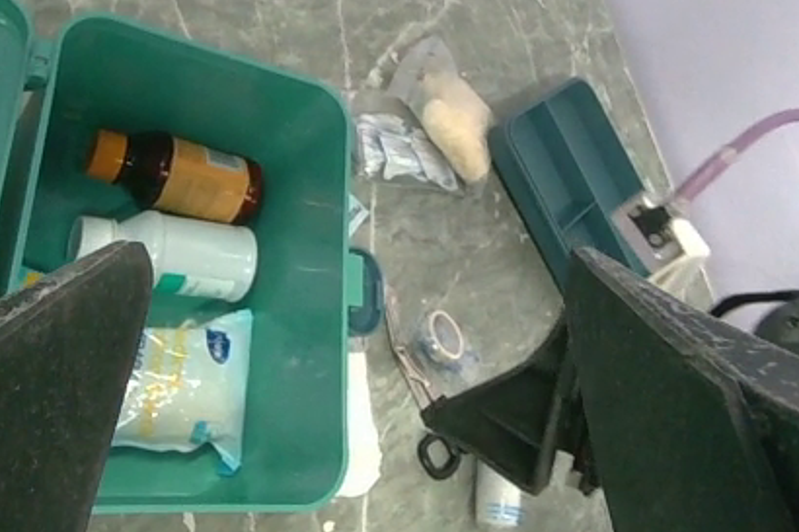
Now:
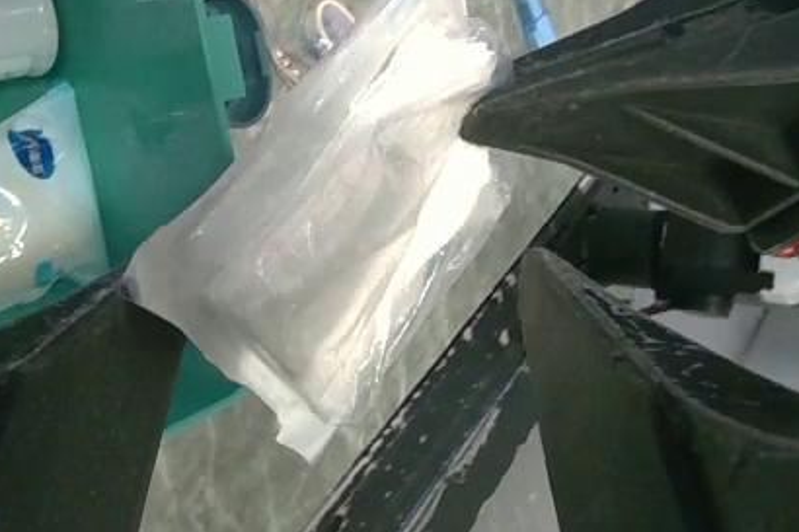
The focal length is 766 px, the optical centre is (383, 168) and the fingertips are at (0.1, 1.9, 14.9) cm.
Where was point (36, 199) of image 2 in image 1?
[210, 375]
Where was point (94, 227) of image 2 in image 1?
[239, 408]
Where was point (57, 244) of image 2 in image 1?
[213, 411]
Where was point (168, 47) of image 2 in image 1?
[319, 304]
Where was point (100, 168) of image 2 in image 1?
[254, 369]
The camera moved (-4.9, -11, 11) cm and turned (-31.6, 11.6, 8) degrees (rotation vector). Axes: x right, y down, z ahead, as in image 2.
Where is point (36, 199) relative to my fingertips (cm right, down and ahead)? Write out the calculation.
Match in image 1: (210, 375)
Lens distortion: small
With the camera's turn undone = (210, 375) rotated by (31.6, -11.6, -8) degrees = (36, -23)
Parallax in y = -23 - 199 = -222 px
Pixels from centre = -23 - 168 = -191 px
Depth = (focal length × move down - pixels from centre × move ahead) / parallax = (766 × (-11) - (-191) × 11) / (-222) = (-8426 - (-2101)) / (-222) = -6325 / (-222) = 28.5 cm
Right of the camera = (x - centre x) × depth / focal length = (36 - 383) × 28.5 / 766 = -12.9 cm
Down from the camera = (y - centre y) × depth / focal length = (199 - 168) × 28.5 / 766 = 1.2 cm
From the fingertips = (right, down, depth) - fingertips = (-12.9, 1.2, 28.5) - (0.1, 1.9, 14.9) = (-13.0, -0.7, 13.6) cm
Between the fingers? no
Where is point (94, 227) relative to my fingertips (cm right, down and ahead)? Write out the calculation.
Match in image 1: (239, 408)
Lens distortion: small
With the camera's turn undone = (239, 408) rotated by (31.6, -11.6, -8) degrees = (78, 6)
Parallax in y = 6 - 227 = -221 px
Pixels from centre = 6 - 168 = -162 px
Depth = (focal length × move down - pixels from centre × move ahead) / parallax = (766 × (-11) - (-162) × 11) / (-221) = (-8426 - (-1782)) / (-221) = -6644 / (-221) = 30.1 cm
Right of the camera = (x - centre x) × depth / focal length = (94 - 383) × 30.1 / 766 = -11.4 cm
Down from the camera = (y - centre y) × depth / focal length = (227 - 168) × 30.1 / 766 = 2.3 cm
From the fingertips = (right, down, depth) - fingertips = (-11.4, 2.3, 30.1) - (0.1, 1.9, 14.9) = (-11.5, 0.4, 15.2) cm
Between the fingers? no
